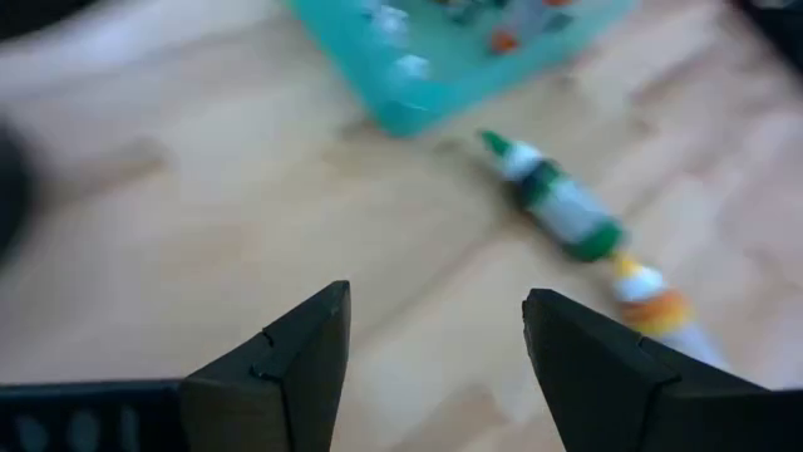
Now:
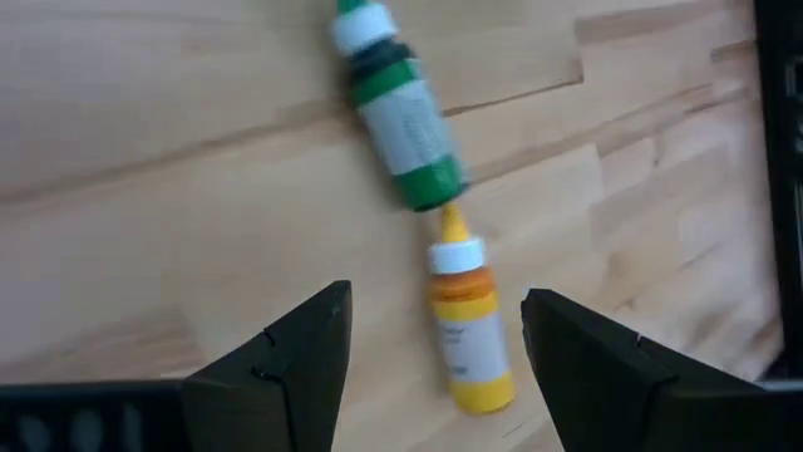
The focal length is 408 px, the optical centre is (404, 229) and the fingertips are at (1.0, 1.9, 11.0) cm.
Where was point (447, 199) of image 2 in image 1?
[609, 246]
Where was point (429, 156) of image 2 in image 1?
[590, 221]
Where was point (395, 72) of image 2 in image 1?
[547, 177]
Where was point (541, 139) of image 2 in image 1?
[649, 184]
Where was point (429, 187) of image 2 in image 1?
[594, 242]
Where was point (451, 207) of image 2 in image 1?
[616, 253]
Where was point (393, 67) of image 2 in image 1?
[545, 174]
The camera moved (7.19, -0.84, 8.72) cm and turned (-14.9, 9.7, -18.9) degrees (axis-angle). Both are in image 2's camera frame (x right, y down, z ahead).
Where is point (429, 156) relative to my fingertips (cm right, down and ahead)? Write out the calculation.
In image 1: (590, 221)
Lens distortion: small
Without the rotation = (590, 221) rotated by (14.9, -9.7, 18.9) degrees = (526, 166)
Shift in x = 526 - 429 = 97 px
Pixels from centre = 526 - 404 = 122 px
Depth = (focal length * move right - pixels from centre * move ahead) / shift = (408 * 7.19 - 122 * 8.72) / 97 = (2933.52 - 1063.84) / 97 = 1869.68 / 97 = 19.3 cm
Right of the camera = (x - centre x) * depth / focal length = (429 - 404) * 19.3 / 408 = 1.2 cm
Down from the camera = (y - centre y) * depth / focal length = (156 - 229) * 19.3 / 408 = -3.5 cm
Offset = (right, down, depth) - fingertips = (1.2, -3.5, 19.3) - (1.0, 1.9, 11.0) = (0.2, -5.4, 8.3) cm
If I closed now, would that point be between the fingertips? no
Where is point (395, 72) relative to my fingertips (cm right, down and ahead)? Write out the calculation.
In image 1: (547, 177)
Lens distortion: small
Without the rotation = (547, 177) rotated by (14.9, -9.7, 18.9) degrees = (506, 110)
Shift in x = 506 - 395 = 111 px
Pixels from centre = 506 - 404 = 102 px
Depth = (focal length * move right - pixels from centre * move ahead) / shift = (408 * 7.19 - 102 * 8.72) / 111 = (2933.52 - 889.44) / 111 = 2044.08 / 111 = 18.4 cm
Right of the camera = (x - centre x) * depth / focal length = (395 - 404) * 18.4 / 408 = -0.4 cm
Down from the camera = (y - centre y) * depth / focal length = (72 - 229) * 18.4 / 408 = -7.1 cm
Offset = (right, down, depth) - fingertips = (-0.4, -7.1, 18.4) - (1.0, 1.9, 11.0) = (-1.4, -9.0, 7.4) cm
If I closed now, would that point be between the fingertips? no
